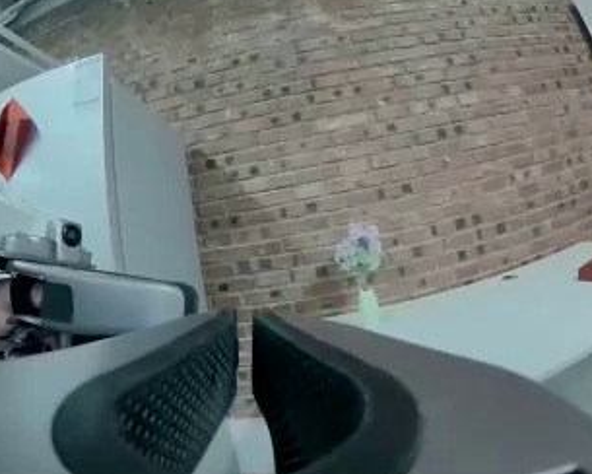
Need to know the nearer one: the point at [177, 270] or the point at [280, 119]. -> The point at [177, 270]
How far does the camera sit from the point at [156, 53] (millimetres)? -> About 1099 mm
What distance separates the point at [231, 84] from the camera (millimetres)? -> About 1116 mm
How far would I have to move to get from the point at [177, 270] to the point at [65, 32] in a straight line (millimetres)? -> About 1590 mm
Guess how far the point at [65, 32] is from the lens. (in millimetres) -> About 1079 mm
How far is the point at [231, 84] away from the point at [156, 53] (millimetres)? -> About 442 mm
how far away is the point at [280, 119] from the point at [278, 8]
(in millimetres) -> About 568 mm
